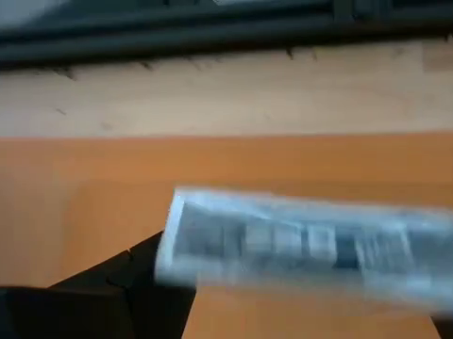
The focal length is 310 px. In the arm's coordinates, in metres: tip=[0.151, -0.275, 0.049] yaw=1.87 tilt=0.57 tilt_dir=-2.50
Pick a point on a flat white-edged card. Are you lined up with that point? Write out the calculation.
Flat white-edged card: at (321, 247)
Spot straight below the gripper: (301, 223)
Error right in the image ≈ 0.009 m
Error up in the image ≈ -0.006 m
Image right, in the arm's axes = (cos(yaw), sin(yaw)) = (cos(1.87), sin(1.87)) = (-0.295, 0.956)
Image up, in the arm's axes = (-sin(yaw), cos(yaw)) = (-0.956, -0.295)
Move = error right * image right + error up * image up = 0.009 * (-0.295, 0.956) + (-0.006) * (-0.956, -0.295) = (0.003, 0.010) m
Target = tip + move = (0.151, -0.275) + (0.003, 0.010) = (0.154, -0.265) m
Length of the move = sqrt(0.003^2 + 0.010^2) = 0.010 m
Lined up (within 0.02 m)? 0.010 < 0.02, so yes
